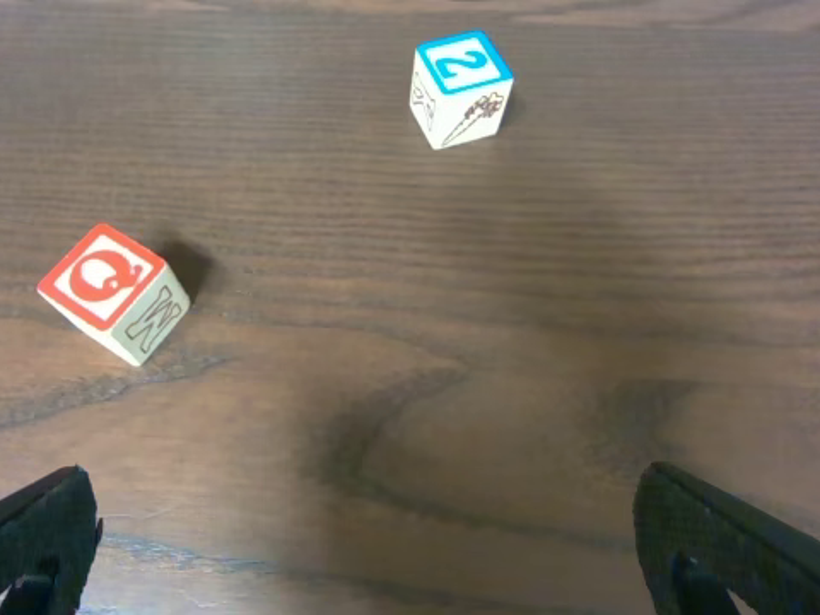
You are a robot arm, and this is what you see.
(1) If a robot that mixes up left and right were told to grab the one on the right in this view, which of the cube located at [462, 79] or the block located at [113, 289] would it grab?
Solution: The block.
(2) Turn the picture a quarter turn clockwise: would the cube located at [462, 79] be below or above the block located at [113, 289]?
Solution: Below.
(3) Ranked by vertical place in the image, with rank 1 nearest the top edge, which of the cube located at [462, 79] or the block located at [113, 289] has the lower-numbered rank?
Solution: The cube.
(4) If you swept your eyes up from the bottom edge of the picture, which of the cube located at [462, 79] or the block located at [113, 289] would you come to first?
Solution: The block.
